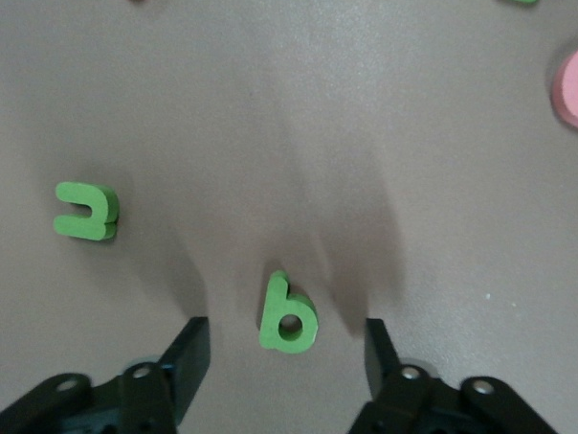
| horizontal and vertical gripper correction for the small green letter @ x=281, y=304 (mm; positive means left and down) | +1, -23 |
